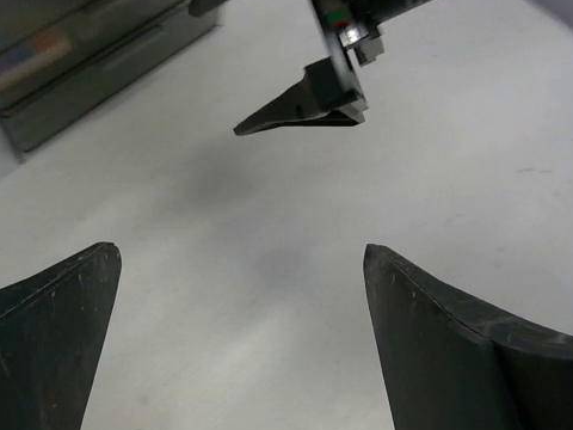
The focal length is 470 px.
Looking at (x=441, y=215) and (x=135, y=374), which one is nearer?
(x=135, y=374)

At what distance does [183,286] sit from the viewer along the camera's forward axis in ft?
1.179

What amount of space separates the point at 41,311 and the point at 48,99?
31.8cm

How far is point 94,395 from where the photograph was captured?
12.33 inches

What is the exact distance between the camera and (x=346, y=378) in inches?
14.01

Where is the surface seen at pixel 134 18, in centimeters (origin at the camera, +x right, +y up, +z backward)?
(-12.8, 16.5, -38.0)

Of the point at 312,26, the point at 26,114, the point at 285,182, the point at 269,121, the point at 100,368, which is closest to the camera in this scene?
the point at 269,121

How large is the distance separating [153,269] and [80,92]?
0.165m

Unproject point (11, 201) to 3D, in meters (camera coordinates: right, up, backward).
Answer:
(-0.220, 0.011, -0.358)

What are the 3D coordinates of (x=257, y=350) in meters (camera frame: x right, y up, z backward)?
(-0.022, -0.101, -0.350)

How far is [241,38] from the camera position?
485mm

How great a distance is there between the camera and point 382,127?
1.544 feet

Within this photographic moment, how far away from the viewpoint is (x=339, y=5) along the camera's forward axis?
188 millimetres

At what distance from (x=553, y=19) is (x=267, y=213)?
0.483m

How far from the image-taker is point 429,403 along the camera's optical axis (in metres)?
0.097

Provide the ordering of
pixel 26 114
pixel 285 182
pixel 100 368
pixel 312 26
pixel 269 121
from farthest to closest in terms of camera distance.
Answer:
pixel 312 26 > pixel 285 182 > pixel 26 114 > pixel 100 368 > pixel 269 121

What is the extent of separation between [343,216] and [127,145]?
0.200m

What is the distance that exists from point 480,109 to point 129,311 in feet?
1.339

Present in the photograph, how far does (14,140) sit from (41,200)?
0.172 ft

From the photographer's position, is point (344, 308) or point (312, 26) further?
point (312, 26)

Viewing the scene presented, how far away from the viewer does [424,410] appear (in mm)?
99

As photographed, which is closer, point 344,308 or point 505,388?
point 505,388

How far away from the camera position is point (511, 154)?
0.490 metres
